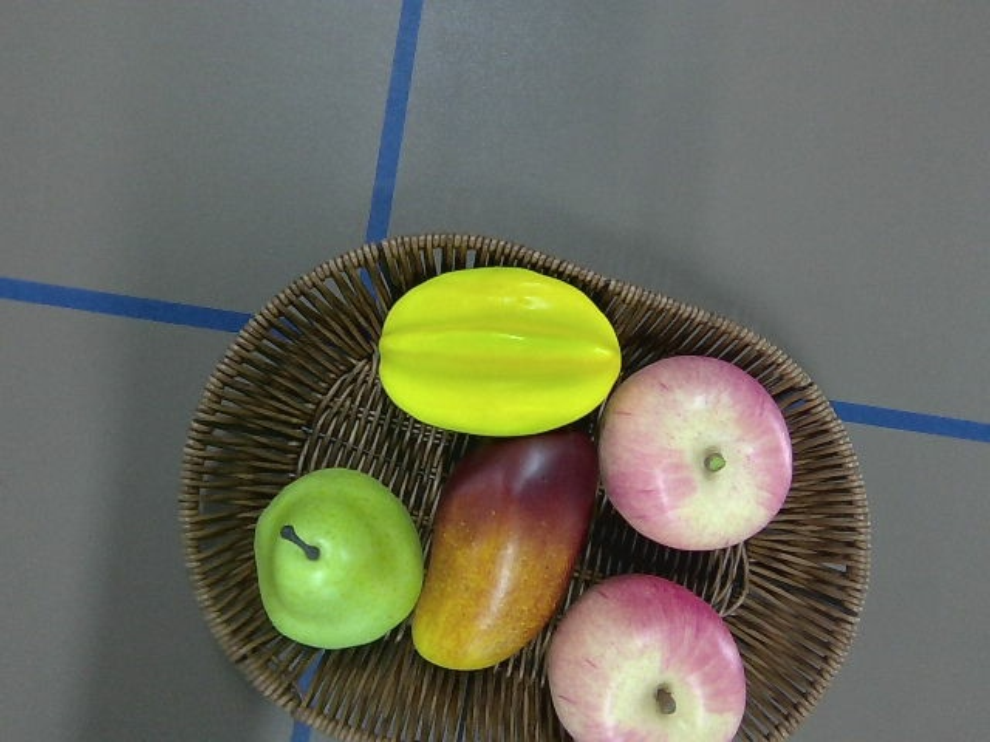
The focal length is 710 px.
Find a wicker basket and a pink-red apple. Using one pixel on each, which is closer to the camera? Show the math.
Wicker basket: pixel (294, 402), depth: about 33.5 cm
Pink-red apple: pixel (692, 439), depth: about 28.7 cm
Comparison: 28.7 < 33.5
Closer: pink-red apple
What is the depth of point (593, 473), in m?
0.308
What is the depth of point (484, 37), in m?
0.357
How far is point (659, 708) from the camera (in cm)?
27.6
